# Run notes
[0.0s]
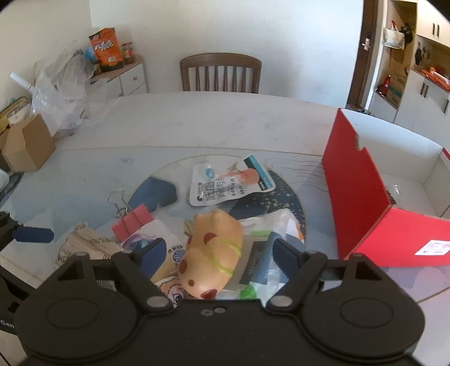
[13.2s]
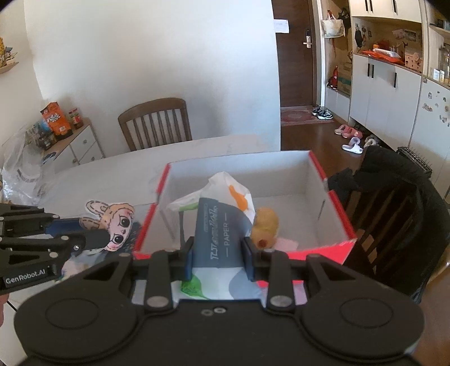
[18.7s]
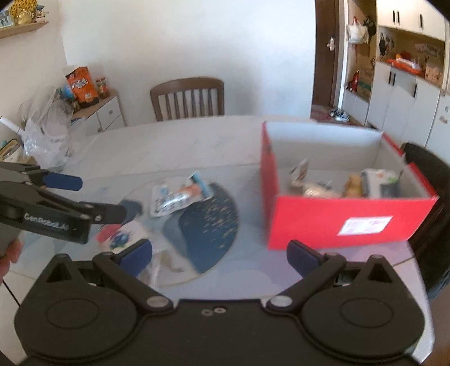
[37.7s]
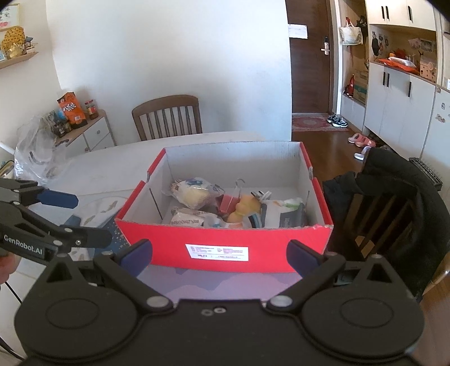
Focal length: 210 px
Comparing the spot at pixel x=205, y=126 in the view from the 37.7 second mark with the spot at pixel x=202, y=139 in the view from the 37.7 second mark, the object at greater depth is the spot at pixel x=205, y=126 in the view from the 37.7 second mark.
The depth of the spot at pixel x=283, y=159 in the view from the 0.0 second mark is 35.7 cm.
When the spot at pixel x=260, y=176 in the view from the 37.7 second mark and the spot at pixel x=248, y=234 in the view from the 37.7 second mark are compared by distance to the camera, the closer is the spot at pixel x=248, y=234 in the view from the 37.7 second mark.
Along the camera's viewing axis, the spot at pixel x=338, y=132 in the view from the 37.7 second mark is 235.9 cm out.
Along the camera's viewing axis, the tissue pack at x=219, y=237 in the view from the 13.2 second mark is 12.1 cm out.
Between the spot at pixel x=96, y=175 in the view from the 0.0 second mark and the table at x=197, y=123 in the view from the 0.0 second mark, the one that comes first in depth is the spot at pixel x=96, y=175 in the view from the 0.0 second mark.
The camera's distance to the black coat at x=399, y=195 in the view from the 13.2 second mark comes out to 45.0 cm.
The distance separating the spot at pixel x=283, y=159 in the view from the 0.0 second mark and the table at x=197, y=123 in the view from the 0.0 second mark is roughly 20.5 cm.
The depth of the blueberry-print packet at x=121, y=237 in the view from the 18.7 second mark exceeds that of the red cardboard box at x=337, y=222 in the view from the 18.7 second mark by 3.7 cm.
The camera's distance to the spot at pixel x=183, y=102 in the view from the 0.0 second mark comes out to 53.1 cm.
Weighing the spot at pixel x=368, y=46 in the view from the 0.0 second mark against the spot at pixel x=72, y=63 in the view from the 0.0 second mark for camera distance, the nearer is the spot at pixel x=72, y=63 in the view from the 0.0 second mark.
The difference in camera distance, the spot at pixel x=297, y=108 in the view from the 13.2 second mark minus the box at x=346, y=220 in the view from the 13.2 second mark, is 260.4 cm.
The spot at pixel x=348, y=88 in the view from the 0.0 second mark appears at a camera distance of 104.5 cm.
